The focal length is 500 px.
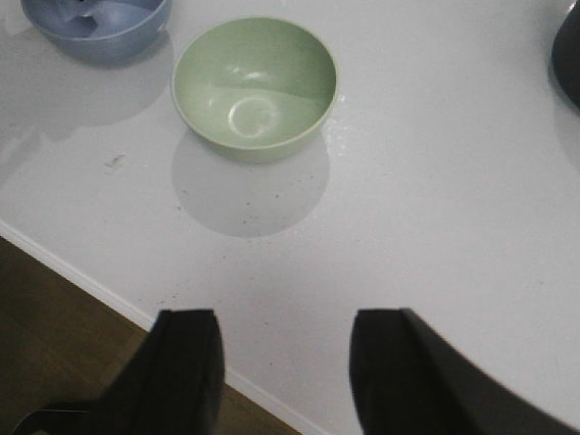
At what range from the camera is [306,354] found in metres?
0.365

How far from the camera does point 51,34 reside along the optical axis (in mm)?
423

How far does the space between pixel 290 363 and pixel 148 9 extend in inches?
14.62

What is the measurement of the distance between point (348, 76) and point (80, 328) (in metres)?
0.911

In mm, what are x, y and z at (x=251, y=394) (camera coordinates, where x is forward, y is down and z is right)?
(354, 124, -27)

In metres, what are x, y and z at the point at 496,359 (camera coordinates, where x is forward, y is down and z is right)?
(0.367, 0.101, 0.147)

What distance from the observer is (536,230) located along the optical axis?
1.351 feet

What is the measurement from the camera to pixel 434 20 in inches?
20.04

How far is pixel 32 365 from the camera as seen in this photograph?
108.2 centimetres

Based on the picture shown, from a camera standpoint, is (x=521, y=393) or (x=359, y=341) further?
(x=521, y=393)

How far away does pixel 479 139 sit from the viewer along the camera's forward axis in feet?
1.470

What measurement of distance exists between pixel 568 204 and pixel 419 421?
1.320 feet

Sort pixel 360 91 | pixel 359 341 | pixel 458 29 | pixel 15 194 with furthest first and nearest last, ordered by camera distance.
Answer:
pixel 458 29 → pixel 360 91 → pixel 15 194 → pixel 359 341

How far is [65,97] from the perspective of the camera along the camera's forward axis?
459 millimetres

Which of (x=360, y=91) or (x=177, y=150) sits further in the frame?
(x=360, y=91)

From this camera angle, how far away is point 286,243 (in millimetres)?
402

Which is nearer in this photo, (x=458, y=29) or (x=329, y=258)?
(x=329, y=258)

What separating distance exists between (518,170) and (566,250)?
0.251 feet

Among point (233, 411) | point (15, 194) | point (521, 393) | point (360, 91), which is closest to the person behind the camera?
point (521, 393)

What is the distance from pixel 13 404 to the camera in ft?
3.440

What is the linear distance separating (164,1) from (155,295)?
0.253 meters

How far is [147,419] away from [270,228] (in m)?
0.328

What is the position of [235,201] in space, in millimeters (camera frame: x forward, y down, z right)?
(416, -13, -45)
